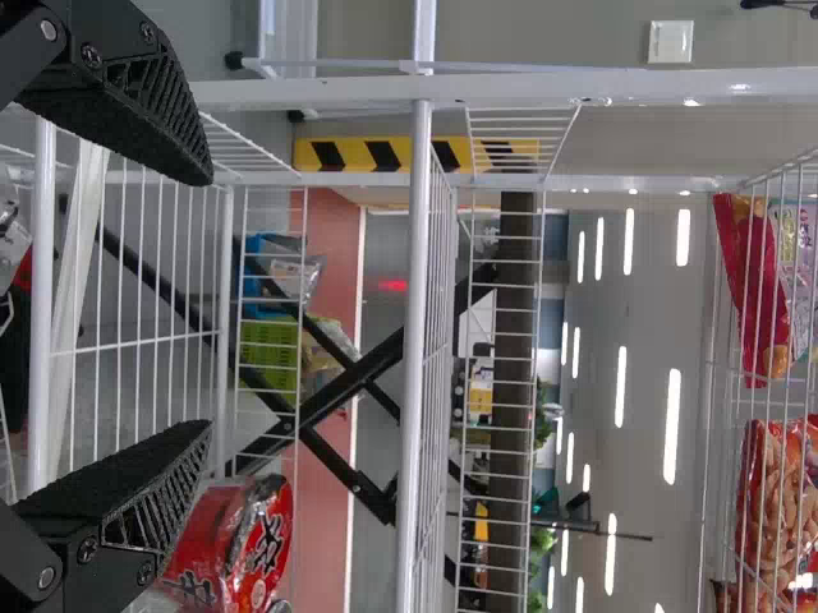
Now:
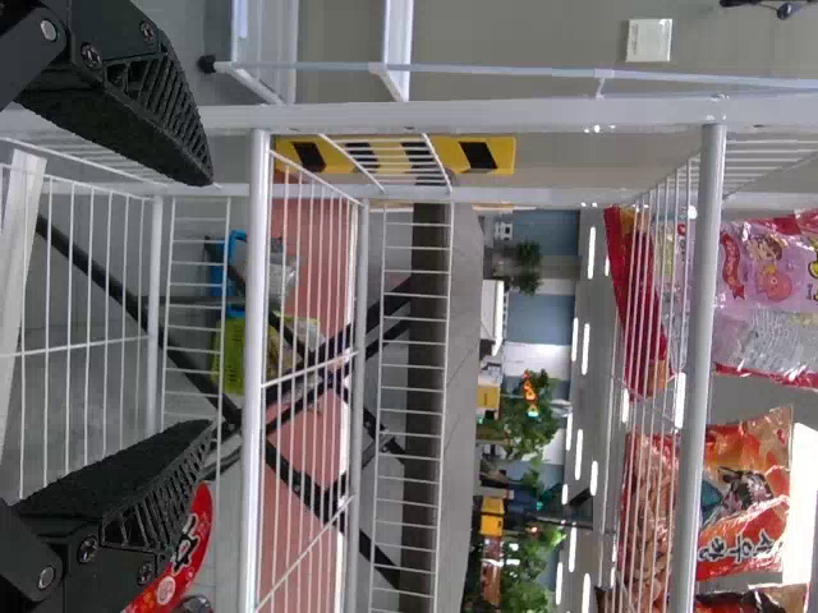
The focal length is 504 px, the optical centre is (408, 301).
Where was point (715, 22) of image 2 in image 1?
[734, 23]
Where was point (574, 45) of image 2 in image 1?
[594, 46]
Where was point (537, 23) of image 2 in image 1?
[557, 25]
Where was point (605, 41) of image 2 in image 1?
[625, 43]
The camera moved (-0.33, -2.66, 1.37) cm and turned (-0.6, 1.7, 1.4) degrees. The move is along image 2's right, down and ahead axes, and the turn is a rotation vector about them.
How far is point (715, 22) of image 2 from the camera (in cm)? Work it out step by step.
Same point in image 1: (734, 23)
Lens distortion: small
Without the rotation = (734, 23) rotated by (0.6, -1.7, -1.4) degrees = (708, 14)
Parallax in y = 14 − 22 = -8 px, too small to triangulate
Estimated depth ≈ 143.0 cm
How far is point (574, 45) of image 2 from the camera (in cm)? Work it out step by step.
Same point in image 1: (594, 46)
Lens distortion: small
Without the rotation = (594, 46) rotated by (0.6, -1.7, -1.4) degrees = (572, 38)
Parallax in y = 38 − 45 = -7 px, too small to triangulate
Estimated depth ≈ 150.6 cm
